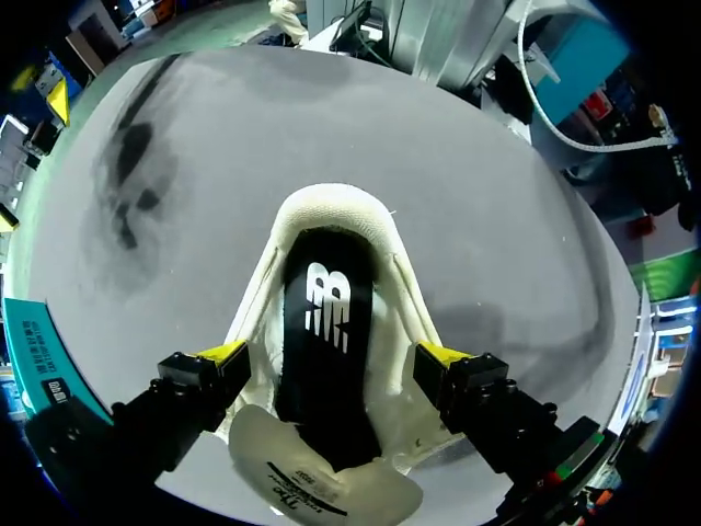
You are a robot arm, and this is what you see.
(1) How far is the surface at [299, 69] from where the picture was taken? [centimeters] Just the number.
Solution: 22.9
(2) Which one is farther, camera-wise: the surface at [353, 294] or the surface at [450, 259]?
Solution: surface at [450, 259]
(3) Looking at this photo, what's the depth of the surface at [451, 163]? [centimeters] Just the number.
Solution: 21.4
